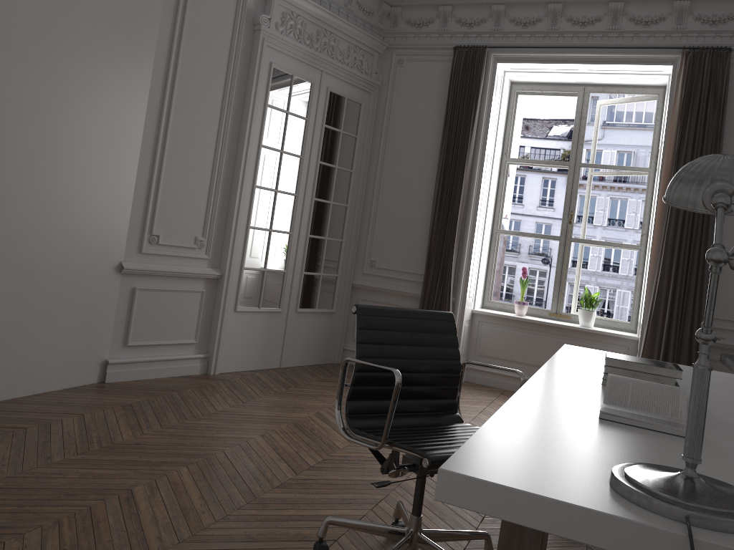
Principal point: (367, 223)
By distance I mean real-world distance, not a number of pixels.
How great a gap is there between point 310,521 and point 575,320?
163 inches

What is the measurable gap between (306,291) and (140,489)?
3.10 m

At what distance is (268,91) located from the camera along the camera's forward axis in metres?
5.11

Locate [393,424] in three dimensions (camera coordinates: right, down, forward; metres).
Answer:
(0.10, 0.73, 2.30)

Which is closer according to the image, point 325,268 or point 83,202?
point 83,202

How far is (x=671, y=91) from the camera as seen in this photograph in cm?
529

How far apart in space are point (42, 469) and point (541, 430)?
2.24 meters

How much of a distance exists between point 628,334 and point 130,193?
429 cm

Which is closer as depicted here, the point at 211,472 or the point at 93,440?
the point at 211,472

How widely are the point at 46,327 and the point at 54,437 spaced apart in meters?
0.89

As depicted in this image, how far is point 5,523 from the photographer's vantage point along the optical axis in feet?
7.30

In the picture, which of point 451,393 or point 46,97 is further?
point 46,97

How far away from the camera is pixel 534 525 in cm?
110

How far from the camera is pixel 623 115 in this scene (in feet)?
28.8

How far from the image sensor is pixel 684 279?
16.6ft

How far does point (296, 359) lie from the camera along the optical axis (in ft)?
18.5

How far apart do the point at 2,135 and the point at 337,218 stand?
3.07 meters

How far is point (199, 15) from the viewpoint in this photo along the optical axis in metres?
4.62

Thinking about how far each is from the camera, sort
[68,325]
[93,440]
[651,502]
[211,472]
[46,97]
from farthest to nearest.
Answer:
[68,325]
[46,97]
[93,440]
[211,472]
[651,502]

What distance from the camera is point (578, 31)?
18.3ft

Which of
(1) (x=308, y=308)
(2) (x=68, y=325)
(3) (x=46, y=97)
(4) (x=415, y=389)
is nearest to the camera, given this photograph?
(4) (x=415, y=389)

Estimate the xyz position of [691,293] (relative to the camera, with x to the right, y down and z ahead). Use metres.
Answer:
(2.55, 0.55, 4.99)

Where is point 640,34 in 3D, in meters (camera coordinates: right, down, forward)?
(2.33, -1.62, 5.40)
